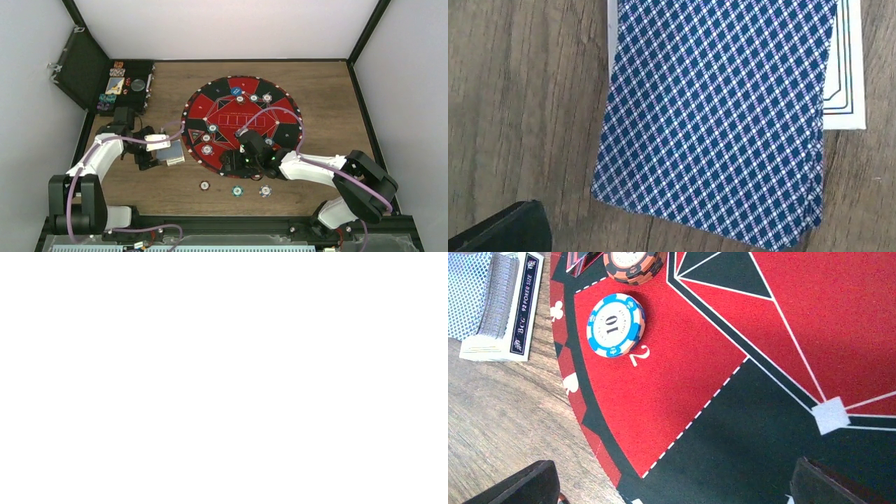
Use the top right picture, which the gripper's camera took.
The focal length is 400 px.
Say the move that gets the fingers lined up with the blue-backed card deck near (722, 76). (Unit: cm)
left: 0.3; up: 2.4
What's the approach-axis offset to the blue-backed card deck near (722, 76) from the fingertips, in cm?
3.3
